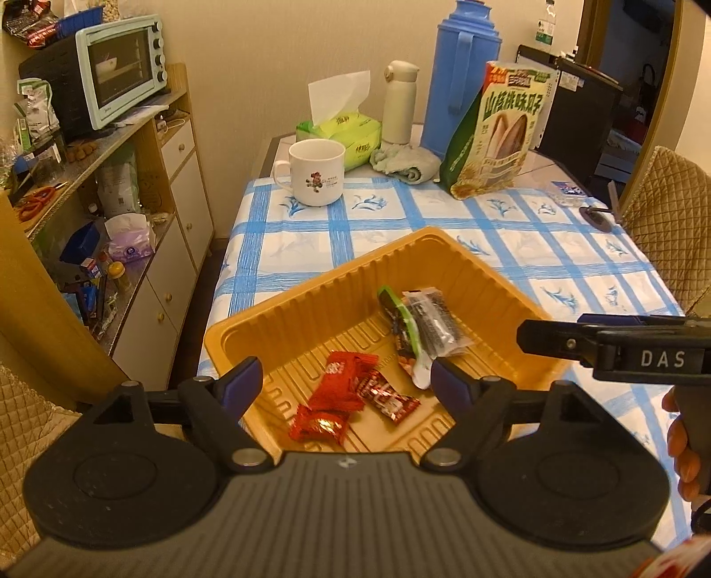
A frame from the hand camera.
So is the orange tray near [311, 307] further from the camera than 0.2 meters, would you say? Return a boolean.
true
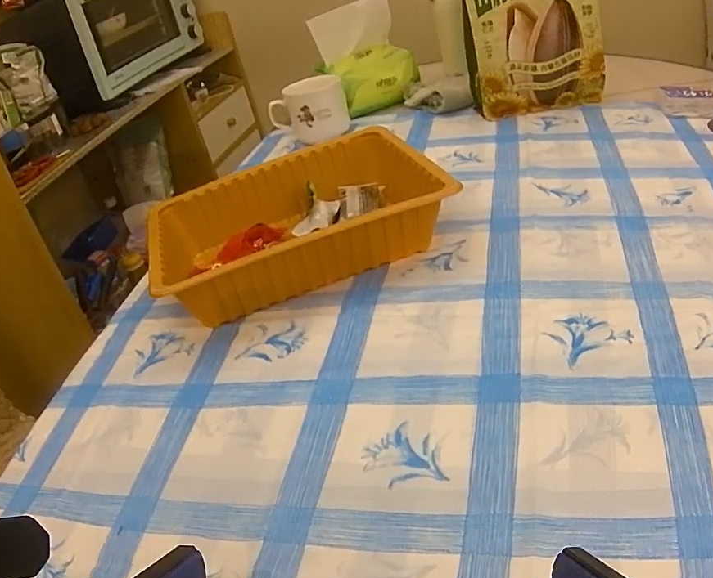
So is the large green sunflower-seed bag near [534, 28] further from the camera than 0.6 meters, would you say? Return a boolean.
true
